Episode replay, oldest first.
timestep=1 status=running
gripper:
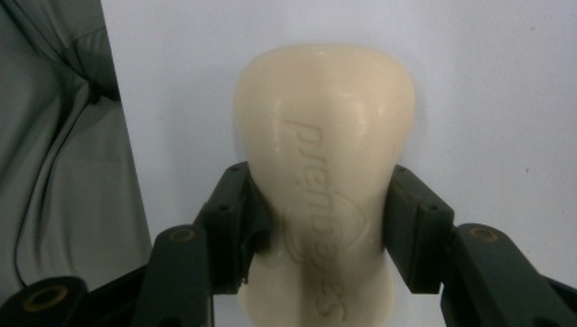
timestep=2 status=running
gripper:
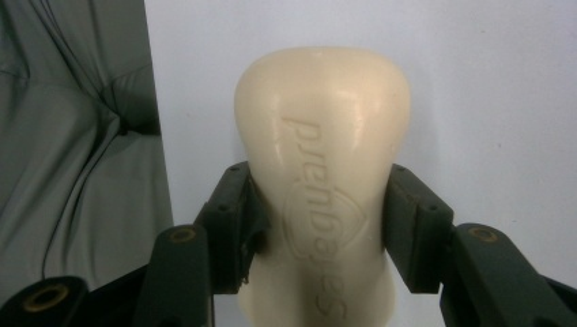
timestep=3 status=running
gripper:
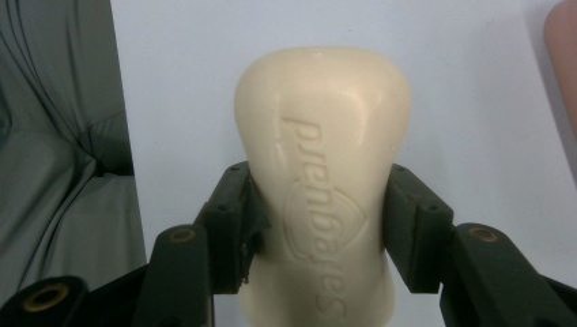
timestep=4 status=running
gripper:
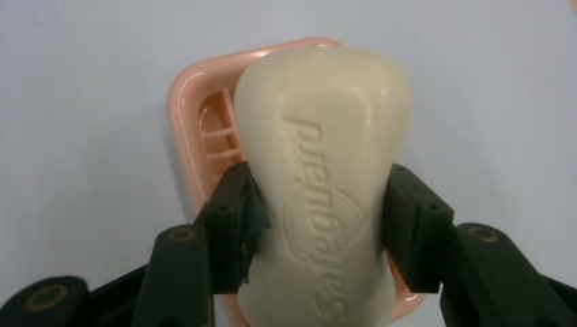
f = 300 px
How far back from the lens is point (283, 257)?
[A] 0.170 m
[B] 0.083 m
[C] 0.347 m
B
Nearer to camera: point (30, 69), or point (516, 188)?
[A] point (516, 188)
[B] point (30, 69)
B
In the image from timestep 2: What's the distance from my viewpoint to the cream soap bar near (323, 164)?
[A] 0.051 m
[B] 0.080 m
B
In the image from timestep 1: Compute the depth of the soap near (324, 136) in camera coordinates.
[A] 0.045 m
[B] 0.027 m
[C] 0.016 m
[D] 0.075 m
D
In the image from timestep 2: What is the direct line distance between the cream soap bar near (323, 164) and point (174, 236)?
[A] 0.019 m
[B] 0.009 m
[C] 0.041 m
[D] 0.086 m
C
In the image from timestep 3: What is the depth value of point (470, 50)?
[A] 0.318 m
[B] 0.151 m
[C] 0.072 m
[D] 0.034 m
B
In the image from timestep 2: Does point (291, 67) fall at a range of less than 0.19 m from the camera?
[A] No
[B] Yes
B
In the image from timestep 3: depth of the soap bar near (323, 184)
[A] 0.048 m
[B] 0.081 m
B
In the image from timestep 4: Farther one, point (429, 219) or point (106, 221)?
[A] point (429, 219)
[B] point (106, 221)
B
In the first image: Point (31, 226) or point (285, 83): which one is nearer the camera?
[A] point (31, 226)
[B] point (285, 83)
B
